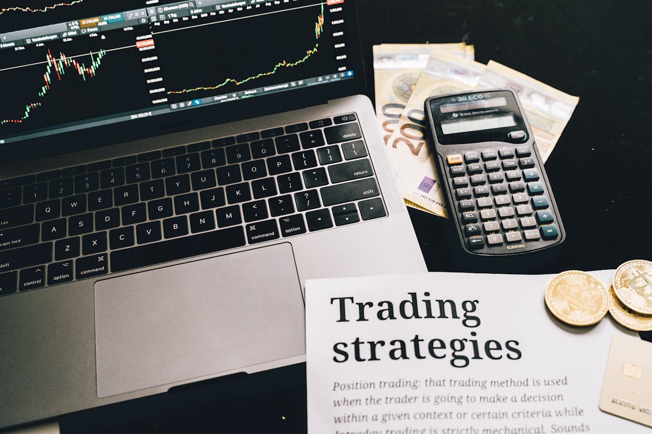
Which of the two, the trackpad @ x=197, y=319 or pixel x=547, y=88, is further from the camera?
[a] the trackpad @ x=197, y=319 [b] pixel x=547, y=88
[b]
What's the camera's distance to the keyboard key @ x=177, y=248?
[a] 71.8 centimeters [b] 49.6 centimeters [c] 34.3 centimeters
[b]
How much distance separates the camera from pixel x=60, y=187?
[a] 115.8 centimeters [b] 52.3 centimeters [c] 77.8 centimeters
[b]
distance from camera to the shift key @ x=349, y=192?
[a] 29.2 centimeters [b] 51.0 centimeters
[b]
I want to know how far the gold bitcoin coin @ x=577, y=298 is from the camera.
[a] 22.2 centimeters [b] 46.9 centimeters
[b]
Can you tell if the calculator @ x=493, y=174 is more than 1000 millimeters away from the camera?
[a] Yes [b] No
[b]
